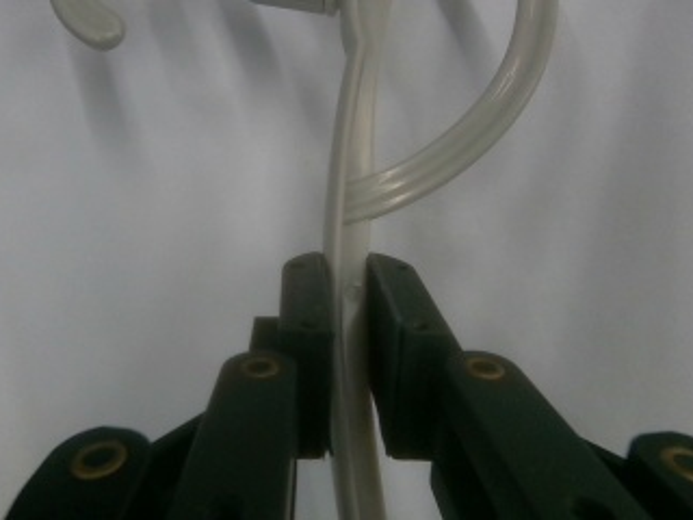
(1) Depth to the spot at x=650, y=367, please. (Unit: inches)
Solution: 5.2 in.
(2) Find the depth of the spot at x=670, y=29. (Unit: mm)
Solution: 152 mm.
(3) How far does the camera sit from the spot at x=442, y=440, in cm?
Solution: 6.9 cm.
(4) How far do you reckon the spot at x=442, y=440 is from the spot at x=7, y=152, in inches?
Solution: 6.3 in.
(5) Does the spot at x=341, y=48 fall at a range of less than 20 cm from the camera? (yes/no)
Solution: Yes.
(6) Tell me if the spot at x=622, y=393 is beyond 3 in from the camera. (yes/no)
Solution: Yes.
